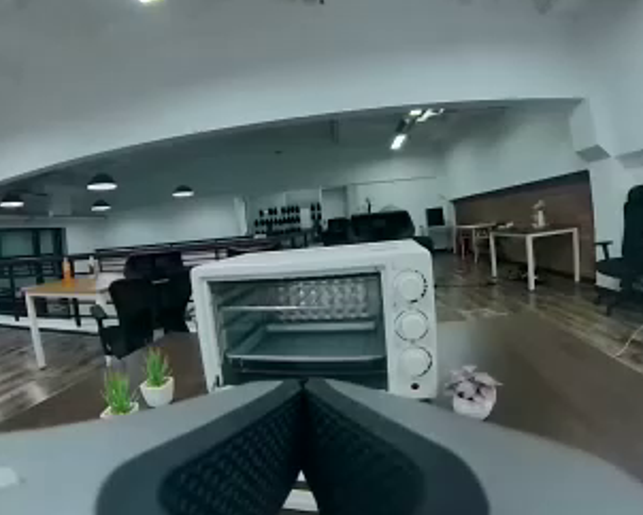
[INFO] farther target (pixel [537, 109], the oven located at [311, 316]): pixel [537, 109]
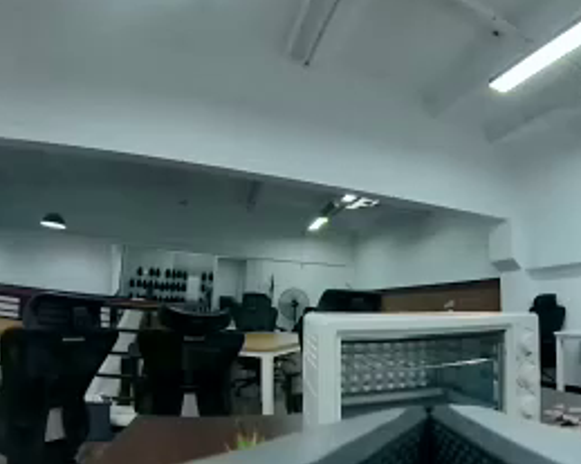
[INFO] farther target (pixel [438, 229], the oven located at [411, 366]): pixel [438, 229]
